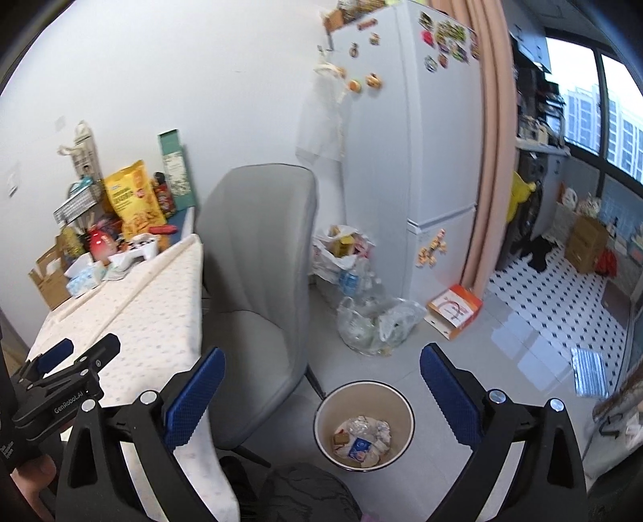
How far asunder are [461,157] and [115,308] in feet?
4.029

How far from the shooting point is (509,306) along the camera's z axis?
1188 mm

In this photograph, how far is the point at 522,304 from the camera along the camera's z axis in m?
1.175

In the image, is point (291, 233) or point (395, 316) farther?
point (395, 316)

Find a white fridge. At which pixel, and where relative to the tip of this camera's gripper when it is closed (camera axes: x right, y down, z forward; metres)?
(421,160), offset (0.334, -0.421, 0.583)

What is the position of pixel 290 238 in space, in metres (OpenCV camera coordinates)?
(-0.062, -0.075, 0.489)

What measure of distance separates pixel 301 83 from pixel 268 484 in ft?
4.551

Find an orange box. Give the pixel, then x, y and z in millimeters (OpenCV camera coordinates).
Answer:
(454, 311), at (668, 182, 1103)

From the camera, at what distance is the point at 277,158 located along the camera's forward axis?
1.054 meters

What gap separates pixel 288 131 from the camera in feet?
3.293

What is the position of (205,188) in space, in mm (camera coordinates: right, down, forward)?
(-521, -392, 982)

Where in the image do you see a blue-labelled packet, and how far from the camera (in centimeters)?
(359, 449), 60.9 centimeters

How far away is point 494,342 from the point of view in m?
1.032

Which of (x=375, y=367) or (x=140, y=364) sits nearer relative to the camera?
(x=140, y=364)

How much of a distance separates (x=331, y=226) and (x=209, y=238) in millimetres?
738

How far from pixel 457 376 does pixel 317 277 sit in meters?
1.366

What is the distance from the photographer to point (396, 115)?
695 mm

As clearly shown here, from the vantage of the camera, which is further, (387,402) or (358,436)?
(358,436)

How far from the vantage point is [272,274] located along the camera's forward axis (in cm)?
65.0

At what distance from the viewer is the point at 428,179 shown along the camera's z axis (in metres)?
0.770
